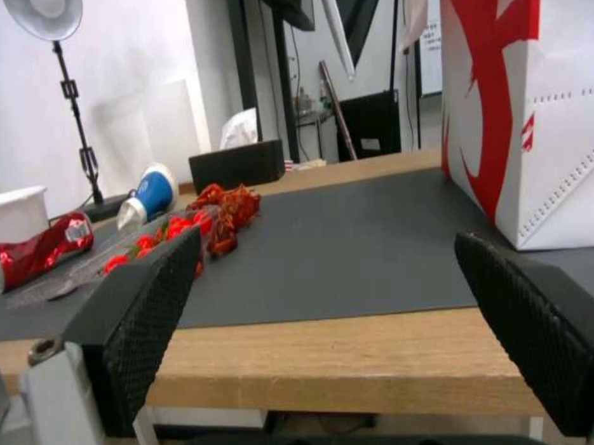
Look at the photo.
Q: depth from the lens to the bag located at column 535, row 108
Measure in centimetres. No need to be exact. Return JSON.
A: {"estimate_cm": 24}
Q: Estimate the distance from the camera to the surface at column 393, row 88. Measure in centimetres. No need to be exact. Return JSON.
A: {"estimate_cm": 260}
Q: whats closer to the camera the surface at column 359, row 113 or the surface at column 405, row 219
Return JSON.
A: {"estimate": "surface at column 405, row 219"}
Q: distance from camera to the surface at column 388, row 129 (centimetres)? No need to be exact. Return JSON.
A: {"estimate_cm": 262}
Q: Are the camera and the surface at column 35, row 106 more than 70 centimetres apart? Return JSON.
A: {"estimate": true}
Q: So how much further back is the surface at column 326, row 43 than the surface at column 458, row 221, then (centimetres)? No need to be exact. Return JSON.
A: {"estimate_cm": 231}
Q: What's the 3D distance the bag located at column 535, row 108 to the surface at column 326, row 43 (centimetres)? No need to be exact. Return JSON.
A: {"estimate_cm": 265}
